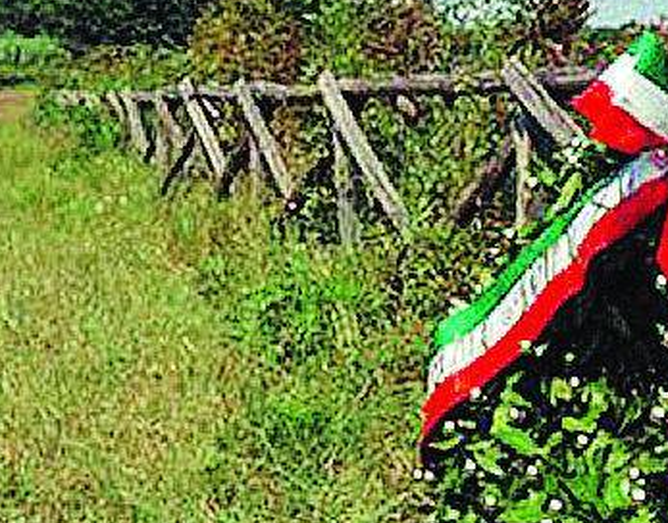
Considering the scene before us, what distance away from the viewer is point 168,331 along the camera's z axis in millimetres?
6699

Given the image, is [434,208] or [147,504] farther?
[434,208]

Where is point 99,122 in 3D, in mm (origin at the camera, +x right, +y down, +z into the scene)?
(-2766, -1639, 19193)

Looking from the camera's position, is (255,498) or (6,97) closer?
(255,498)

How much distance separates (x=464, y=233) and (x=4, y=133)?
19710 millimetres

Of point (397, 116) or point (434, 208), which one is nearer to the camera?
point (434, 208)

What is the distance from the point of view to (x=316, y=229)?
29.9ft

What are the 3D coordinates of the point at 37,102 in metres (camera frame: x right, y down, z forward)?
(-5.30, -2.83, 29.16)

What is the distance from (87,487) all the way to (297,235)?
170 inches

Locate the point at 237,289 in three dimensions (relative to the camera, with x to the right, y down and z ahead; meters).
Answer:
(-0.44, 0.13, 7.41)

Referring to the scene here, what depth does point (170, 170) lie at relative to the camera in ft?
41.1

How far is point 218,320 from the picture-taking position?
6.91m

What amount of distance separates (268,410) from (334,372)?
48cm

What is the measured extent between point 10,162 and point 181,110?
5727 millimetres

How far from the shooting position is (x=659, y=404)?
3678 millimetres

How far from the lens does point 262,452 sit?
16.5 feet

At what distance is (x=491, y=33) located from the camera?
25.5 feet

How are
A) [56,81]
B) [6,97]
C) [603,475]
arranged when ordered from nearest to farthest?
[603,475] < [56,81] < [6,97]

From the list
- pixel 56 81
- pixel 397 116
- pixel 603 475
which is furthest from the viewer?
pixel 56 81

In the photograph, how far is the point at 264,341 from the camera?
247 inches

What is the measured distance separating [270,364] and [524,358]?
228cm

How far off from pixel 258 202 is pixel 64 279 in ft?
6.99

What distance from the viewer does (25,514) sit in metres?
4.59
